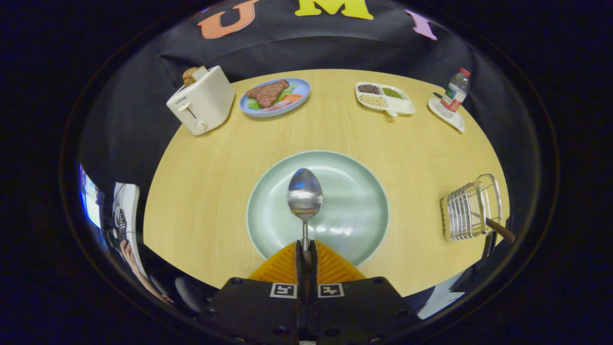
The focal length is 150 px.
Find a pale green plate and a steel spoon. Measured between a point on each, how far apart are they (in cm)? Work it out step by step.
Pale green plate: pixel (347, 225), depth ≈ 20.8 cm
Steel spoon: pixel (305, 195), depth ≈ 16.3 cm
Gap in the image plane ≈ 8.3 cm
Depth gap = 20.8 - 16.3 = 4.5 cm
Total distance = sqrt(gap in the image plane^2 + depth gap^2) = sqrt(8.3^2 + 4.5^2) = 9.4 cm
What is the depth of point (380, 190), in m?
0.21
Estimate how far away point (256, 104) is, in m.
0.36
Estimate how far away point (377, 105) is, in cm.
31.6
